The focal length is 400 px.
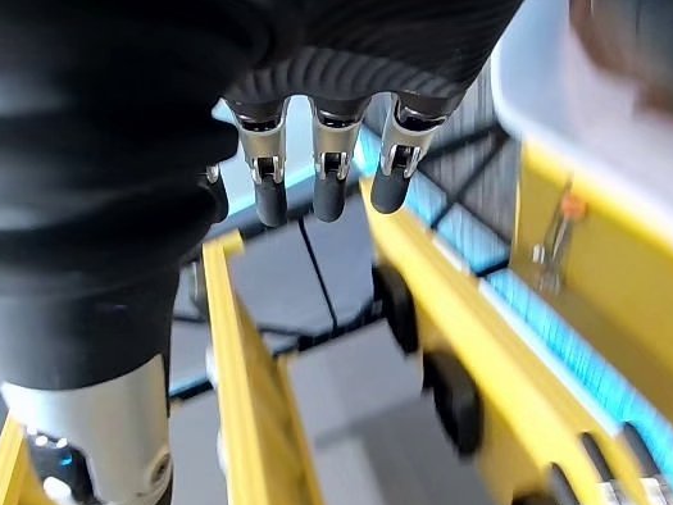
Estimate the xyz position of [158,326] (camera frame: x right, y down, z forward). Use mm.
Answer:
(-30, 12, 65)

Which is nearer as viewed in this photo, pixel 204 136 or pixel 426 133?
pixel 204 136

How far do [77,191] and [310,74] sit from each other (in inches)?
2.05

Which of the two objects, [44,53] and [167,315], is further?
[167,315]

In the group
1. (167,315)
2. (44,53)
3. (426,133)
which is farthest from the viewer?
(426,133)

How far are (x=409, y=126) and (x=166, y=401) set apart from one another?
0.367 feet

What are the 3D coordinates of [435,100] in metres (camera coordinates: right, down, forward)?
(0.026, -0.040, 0.114)

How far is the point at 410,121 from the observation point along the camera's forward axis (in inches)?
5.42

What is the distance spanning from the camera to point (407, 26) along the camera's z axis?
75 millimetres

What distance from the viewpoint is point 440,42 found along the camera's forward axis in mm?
80

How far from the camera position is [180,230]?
0.060 m

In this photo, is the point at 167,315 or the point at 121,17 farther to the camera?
the point at 167,315

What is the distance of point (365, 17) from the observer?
0.072m

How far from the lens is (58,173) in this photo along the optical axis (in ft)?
0.152

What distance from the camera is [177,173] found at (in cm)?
5.7

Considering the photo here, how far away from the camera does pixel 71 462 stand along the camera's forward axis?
6.6 cm

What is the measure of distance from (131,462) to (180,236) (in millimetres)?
46

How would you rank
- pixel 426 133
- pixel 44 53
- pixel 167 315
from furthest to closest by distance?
pixel 426 133 > pixel 167 315 > pixel 44 53

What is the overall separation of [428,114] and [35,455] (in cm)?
12.8

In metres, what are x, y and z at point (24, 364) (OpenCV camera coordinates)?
(-0.046, 0.016, 0.056)

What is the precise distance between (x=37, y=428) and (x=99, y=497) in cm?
2.0

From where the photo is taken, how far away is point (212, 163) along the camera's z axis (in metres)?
0.063
